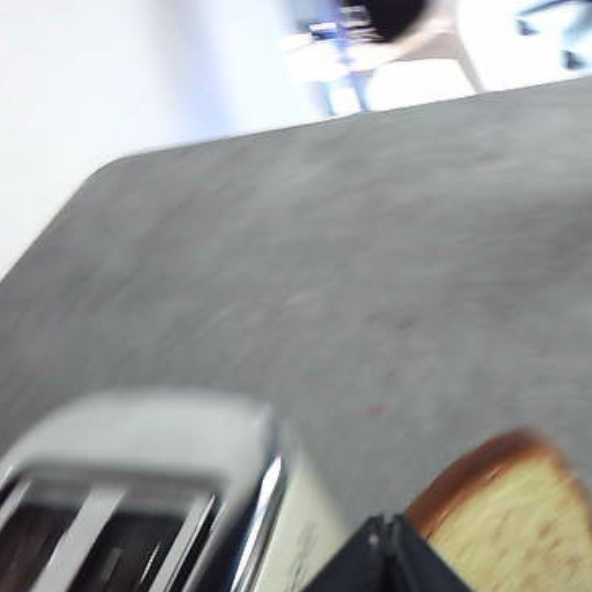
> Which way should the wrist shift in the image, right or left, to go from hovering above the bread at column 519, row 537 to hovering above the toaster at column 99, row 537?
left
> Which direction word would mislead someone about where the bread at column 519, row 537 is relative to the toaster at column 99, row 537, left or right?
left
